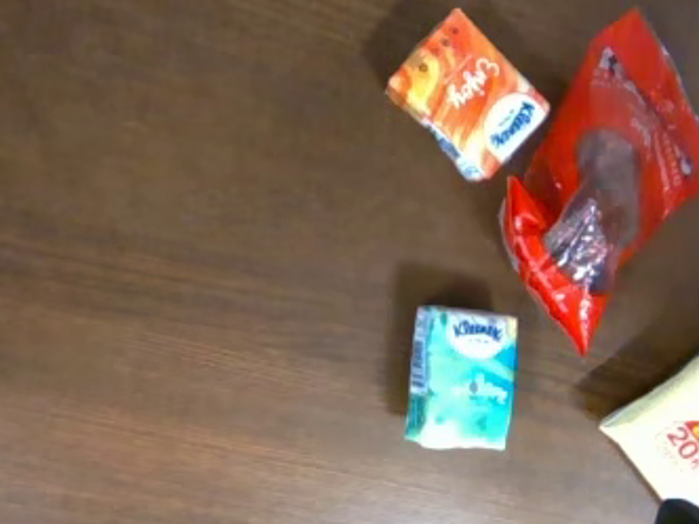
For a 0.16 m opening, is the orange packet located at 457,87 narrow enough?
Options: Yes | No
Yes
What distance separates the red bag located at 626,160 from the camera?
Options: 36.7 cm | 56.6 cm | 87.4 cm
36.7 cm
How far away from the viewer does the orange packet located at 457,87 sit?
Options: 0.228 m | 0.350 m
0.350 m
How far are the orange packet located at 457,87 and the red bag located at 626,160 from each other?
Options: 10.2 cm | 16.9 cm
10.2 cm
